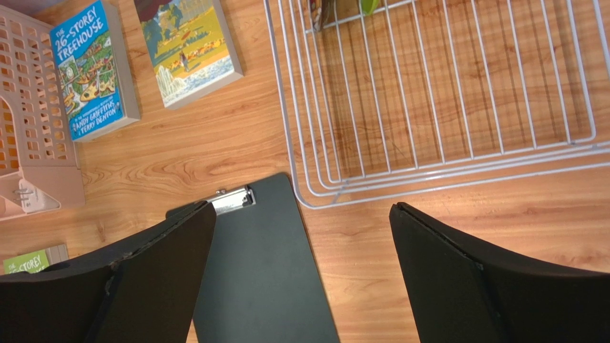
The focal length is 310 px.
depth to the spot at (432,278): 9.9 centimetres
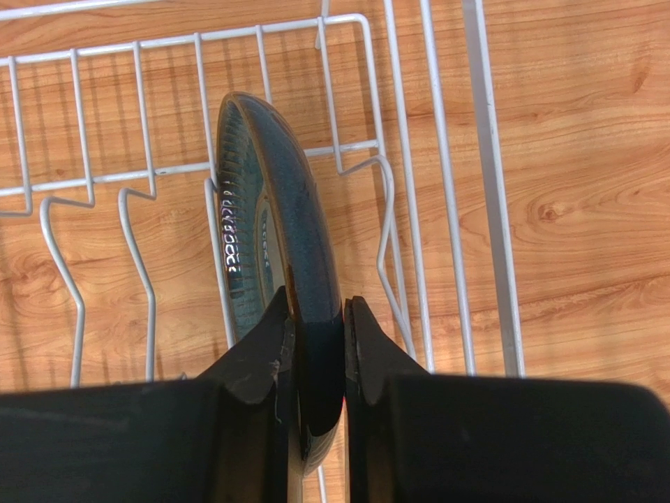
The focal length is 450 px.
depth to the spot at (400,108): 23.2 centimetres
